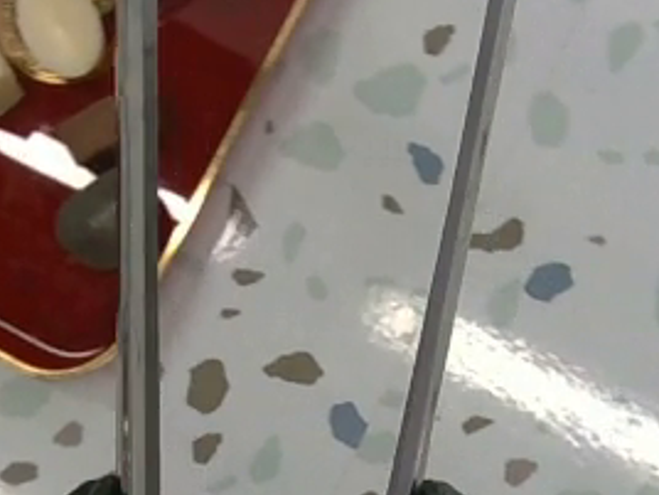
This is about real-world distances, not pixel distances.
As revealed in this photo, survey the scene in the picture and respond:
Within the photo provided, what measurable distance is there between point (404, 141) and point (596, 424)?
4.47 inches

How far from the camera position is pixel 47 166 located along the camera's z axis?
0.344 m

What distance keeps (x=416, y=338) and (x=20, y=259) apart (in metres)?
0.141

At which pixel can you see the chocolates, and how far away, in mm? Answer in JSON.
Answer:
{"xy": [23, 16], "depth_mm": 335}

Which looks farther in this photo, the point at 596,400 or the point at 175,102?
the point at 175,102

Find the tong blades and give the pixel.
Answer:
(134, 151)

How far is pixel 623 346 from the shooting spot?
32.0 cm

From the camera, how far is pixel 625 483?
1.022 feet

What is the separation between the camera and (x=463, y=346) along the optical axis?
12.75 inches

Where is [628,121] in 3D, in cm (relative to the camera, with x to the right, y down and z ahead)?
(9.8, -4.0, 33.2)

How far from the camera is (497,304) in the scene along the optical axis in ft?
1.067

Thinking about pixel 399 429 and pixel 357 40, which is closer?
pixel 399 429

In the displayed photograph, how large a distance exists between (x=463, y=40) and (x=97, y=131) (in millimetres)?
127

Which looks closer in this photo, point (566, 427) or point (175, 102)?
point (566, 427)

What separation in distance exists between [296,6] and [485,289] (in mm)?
111

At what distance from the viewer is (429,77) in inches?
13.42

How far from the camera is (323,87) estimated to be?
343 millimetres

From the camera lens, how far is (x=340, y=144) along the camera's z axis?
33.9cm

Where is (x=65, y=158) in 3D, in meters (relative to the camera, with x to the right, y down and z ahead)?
(-0.094, -0.031, 0.344)
